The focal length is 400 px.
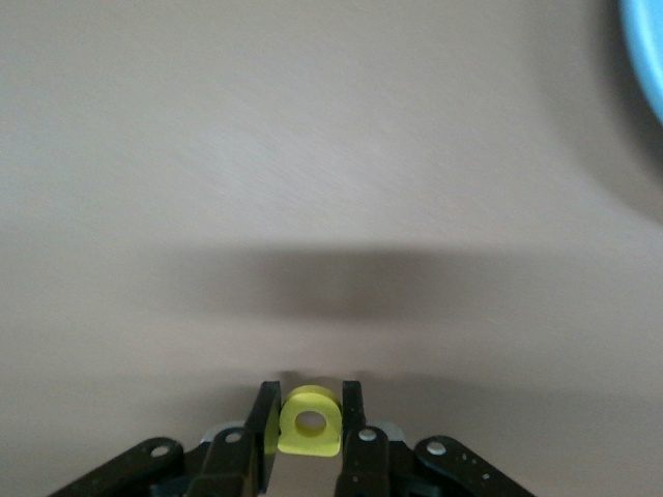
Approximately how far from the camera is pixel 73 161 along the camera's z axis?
16.4cm

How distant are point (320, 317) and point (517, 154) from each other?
10.5 centimetres

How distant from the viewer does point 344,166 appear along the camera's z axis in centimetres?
16.4

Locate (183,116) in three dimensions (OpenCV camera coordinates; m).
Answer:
(-0.061, -0.056, 0.162)

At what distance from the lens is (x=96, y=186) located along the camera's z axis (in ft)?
0.54

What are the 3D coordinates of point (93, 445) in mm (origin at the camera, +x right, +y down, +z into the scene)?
(-106, 85, 175)

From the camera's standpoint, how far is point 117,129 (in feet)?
0.54

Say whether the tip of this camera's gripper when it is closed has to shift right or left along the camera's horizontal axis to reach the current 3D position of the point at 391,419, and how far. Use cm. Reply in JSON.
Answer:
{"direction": "right", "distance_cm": 3.5}

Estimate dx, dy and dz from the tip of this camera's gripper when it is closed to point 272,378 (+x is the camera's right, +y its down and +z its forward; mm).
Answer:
(-16, -8, 8)

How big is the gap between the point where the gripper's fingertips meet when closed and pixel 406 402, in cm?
4.2

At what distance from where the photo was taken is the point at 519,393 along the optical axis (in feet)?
0.56

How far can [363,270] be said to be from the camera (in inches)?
6.62

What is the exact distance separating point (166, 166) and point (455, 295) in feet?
0.43

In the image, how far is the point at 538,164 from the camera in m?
0.16

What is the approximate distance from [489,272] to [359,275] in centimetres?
5.4

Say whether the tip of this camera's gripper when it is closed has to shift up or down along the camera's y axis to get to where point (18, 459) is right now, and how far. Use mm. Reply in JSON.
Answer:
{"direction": "down", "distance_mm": 28}

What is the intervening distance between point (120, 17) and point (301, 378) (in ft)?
0.54

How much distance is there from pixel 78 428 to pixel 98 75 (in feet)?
0.49

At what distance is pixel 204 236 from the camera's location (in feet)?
0.55

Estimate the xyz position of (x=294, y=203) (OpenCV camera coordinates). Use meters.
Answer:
(-0.016, -0.020, 0.165)

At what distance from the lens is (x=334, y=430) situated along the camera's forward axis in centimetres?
14.6

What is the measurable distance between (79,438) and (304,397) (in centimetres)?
10.8
